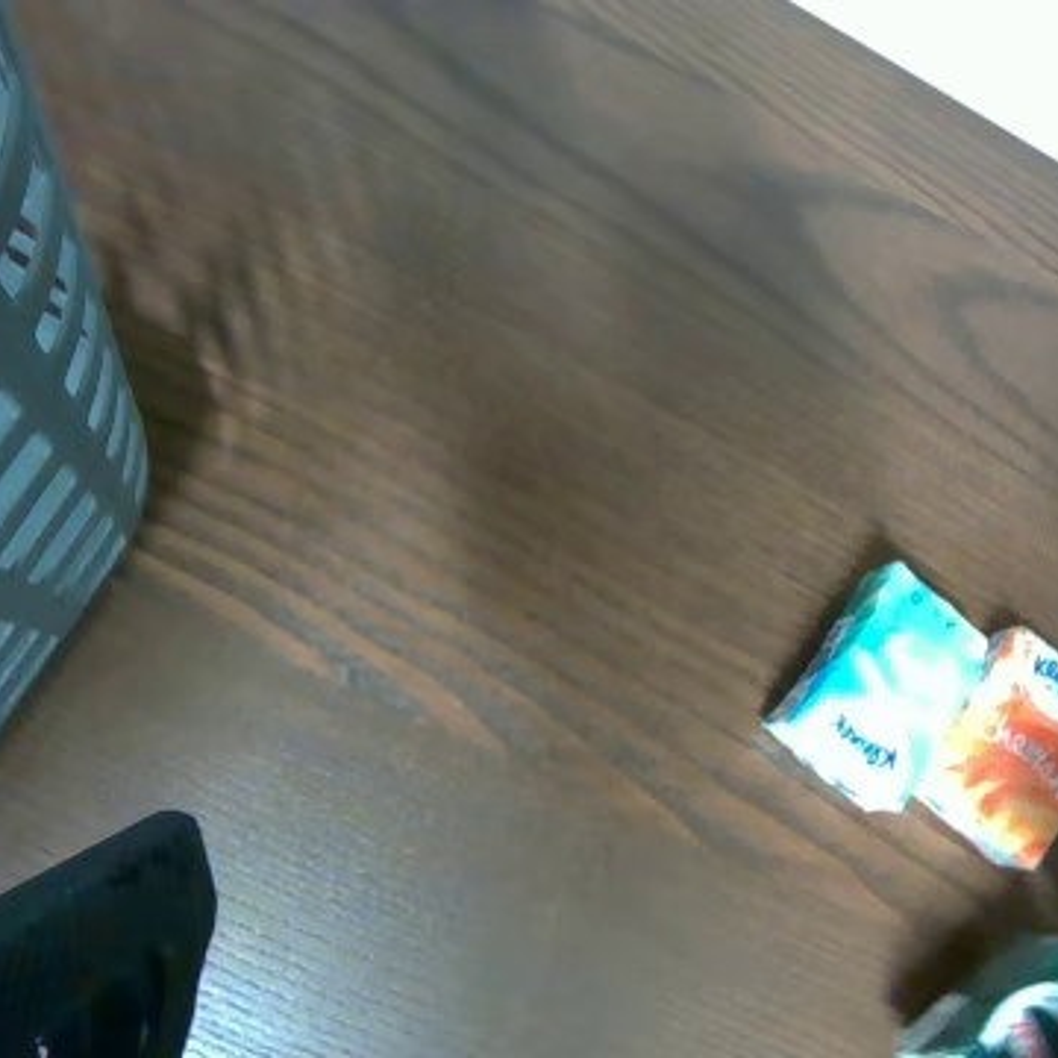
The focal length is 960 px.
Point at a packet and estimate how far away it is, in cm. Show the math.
Location: (868, 709)
Edge pixels: (824, 779), (945, 602)
Span in the image = sqrt((945 - 824)**2 + (779 - 602)**2) = 214 px
Actual span ~ 7.7 cm
Distance = focal length * actual span / span in the image = 960 * 7.7 / 214 = 34.5 cm
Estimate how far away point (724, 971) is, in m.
0.327
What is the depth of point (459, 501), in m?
0.341
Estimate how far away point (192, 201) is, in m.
0.342
